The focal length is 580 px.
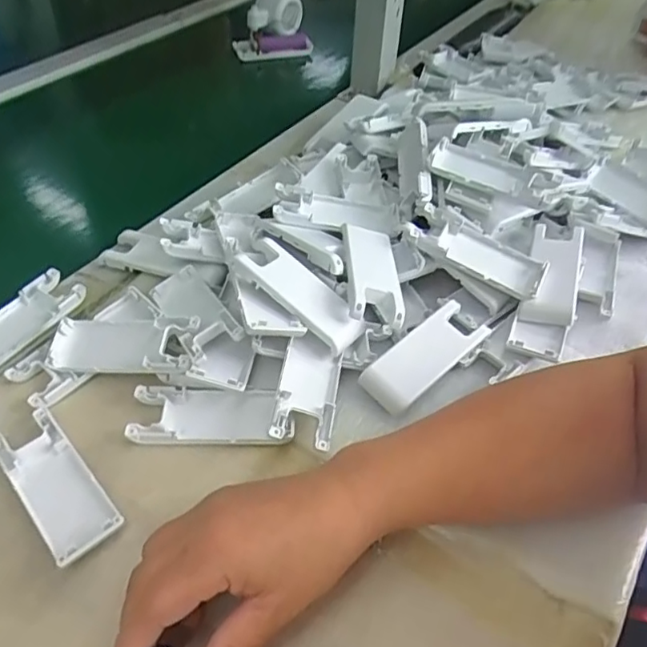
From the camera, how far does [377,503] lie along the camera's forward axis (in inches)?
11.54

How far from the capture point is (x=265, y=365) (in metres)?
0.395

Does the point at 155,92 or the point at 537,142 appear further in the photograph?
the point at 155,92

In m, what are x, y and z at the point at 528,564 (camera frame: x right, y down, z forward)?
(0.116, 0.136, 0.328)

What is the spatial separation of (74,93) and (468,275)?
1.019 m

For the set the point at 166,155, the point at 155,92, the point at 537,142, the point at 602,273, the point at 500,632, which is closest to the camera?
the point at 500,632

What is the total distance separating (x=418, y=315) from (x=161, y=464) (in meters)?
0.216

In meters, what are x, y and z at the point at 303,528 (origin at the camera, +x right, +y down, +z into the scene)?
(-0.010, 0.099, 0.281)

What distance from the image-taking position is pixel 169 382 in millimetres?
389

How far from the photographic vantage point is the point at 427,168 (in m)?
0.479

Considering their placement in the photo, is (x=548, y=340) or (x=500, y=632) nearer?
(x=500, y=632)

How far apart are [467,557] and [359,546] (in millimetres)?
80

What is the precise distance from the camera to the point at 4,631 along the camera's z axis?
30.3 centimetres

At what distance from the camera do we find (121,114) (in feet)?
3.815

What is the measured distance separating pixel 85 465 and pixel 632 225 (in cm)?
48.1

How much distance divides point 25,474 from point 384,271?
0.270m

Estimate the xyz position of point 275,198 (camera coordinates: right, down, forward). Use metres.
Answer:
(-0.040, -0.107, 0.494)

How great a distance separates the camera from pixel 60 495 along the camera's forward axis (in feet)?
1.125

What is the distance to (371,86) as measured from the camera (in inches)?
28.82

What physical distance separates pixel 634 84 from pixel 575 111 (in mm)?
128

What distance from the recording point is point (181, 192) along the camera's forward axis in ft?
4.311

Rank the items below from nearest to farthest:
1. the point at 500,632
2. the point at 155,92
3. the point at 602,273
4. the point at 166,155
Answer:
the point at 500,632, the point at 602,273, the point at 155,92, the point at 166,155

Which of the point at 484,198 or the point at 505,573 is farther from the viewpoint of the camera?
the point at 484,198
